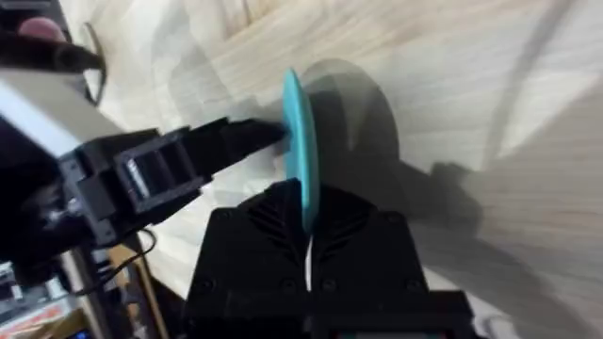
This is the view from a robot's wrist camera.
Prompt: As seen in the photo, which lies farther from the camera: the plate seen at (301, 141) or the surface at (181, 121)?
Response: The surface at (181, 121) is further.

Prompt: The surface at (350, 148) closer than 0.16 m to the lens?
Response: no

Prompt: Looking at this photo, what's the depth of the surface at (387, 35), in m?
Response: Roughly 0.176 m.

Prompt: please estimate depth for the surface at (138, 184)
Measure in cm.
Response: Maybe 19.8 cm.

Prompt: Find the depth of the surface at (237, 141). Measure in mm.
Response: 217 mm or so.

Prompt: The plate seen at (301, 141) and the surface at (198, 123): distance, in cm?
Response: About 23.7 cm apart.

